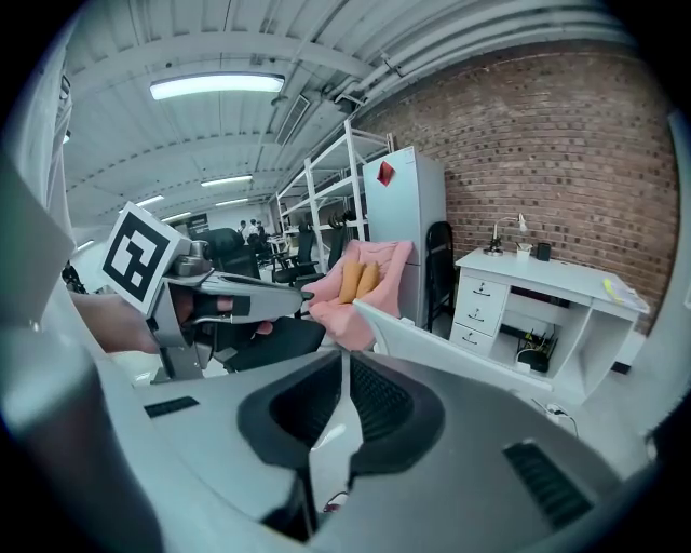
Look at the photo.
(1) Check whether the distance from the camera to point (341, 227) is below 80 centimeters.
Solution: no
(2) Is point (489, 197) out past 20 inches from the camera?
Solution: yes
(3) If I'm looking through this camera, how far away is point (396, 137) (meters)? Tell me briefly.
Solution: The distance from the camera to point (396, 137) is 1.521 meters.
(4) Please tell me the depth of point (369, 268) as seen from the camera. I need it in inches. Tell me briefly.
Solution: The estimated depth of point (369, 268) from the camera is 48.8 inches.
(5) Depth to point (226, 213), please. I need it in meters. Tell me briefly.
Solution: From the viewpoint of this photo, point (226, 213) is 4.656 meters away.
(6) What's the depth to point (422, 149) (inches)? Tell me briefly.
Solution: The estimated depth of point (422, 149) from the camera is 53.4 inches.
